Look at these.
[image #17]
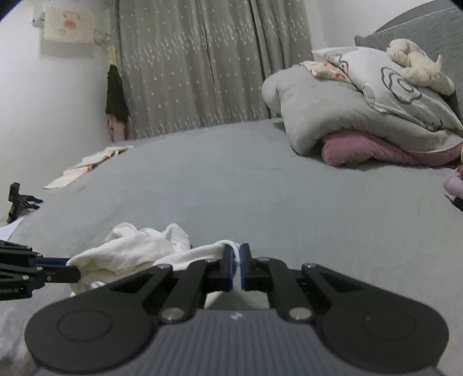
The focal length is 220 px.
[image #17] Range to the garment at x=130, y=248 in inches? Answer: 7.4in
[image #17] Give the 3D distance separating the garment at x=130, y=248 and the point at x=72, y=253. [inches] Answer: 9.9in
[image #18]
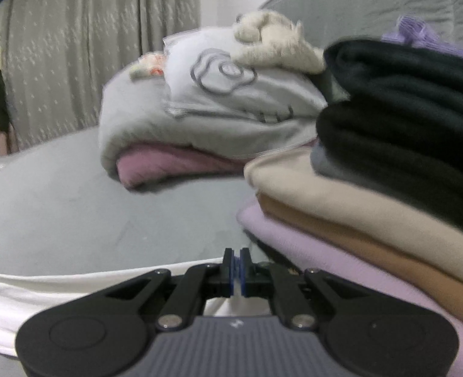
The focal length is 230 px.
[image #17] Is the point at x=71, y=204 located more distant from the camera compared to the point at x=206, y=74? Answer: no
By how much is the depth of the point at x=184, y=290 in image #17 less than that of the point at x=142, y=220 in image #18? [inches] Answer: 10.7in
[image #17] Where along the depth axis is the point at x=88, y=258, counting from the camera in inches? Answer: 6.5in
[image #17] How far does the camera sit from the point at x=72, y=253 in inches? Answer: 12.3in
